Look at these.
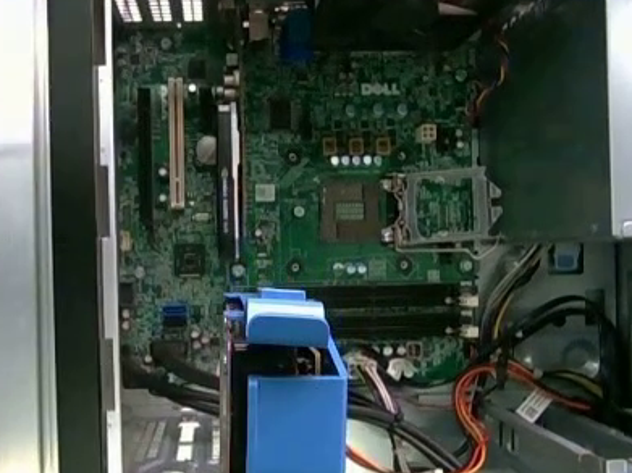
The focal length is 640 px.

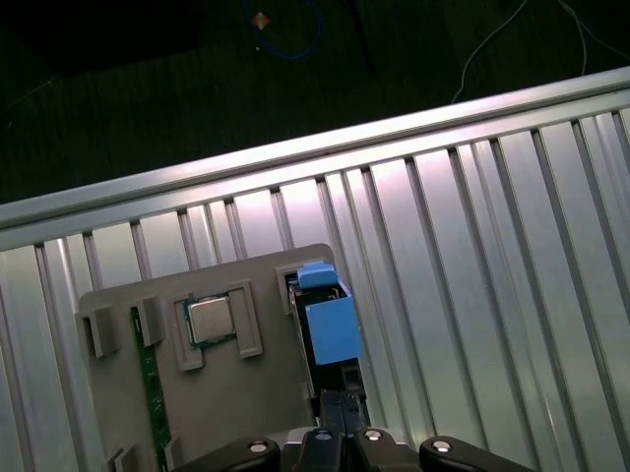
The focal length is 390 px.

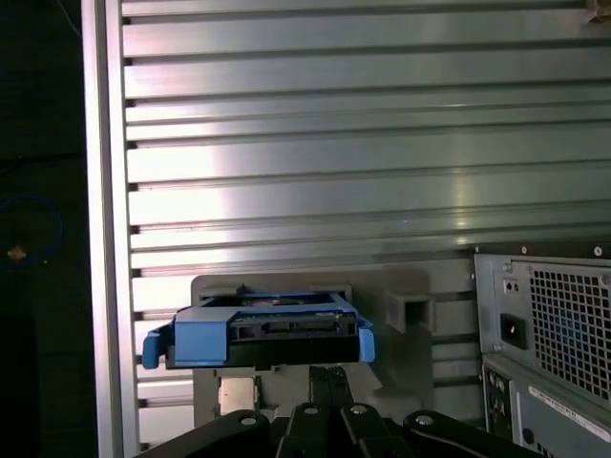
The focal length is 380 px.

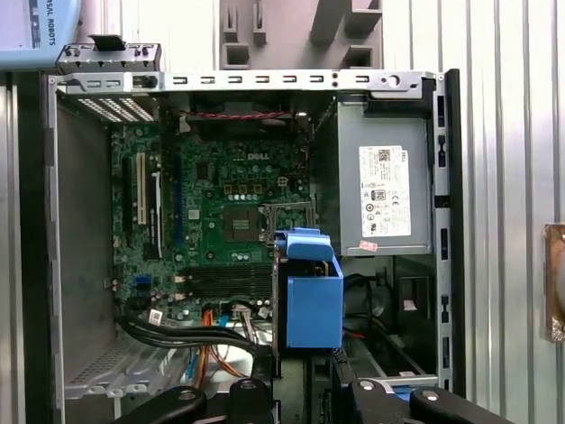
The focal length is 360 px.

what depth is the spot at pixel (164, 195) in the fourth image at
14.6 inches

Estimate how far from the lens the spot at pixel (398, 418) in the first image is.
14.8 inches

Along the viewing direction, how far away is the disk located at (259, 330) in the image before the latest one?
7.6 inches

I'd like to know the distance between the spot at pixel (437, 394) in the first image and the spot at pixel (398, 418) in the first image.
3.1 inches

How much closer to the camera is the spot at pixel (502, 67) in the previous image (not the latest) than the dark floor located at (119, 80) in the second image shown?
29.3 inches

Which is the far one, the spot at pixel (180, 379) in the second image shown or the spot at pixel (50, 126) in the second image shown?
the spot at pixel (50, 126) in the second image shown

